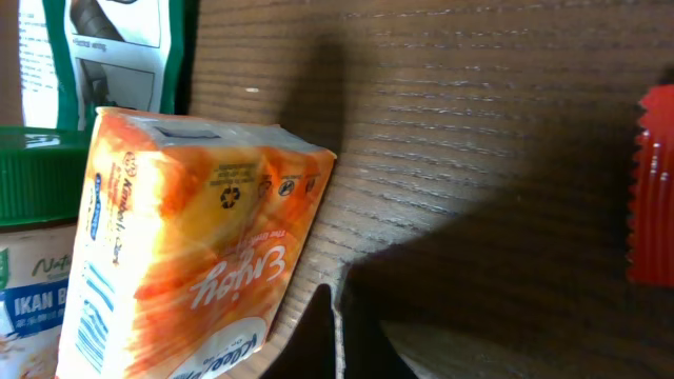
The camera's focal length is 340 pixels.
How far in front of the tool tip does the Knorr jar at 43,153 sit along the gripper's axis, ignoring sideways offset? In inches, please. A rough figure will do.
1 inch along the approach axis.
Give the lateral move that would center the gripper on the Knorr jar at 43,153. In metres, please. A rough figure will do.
For the Knorr jar at 43,153: 0.09 metres to the left.
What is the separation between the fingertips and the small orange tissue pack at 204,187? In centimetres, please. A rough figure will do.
Distance is 5 centimetres.
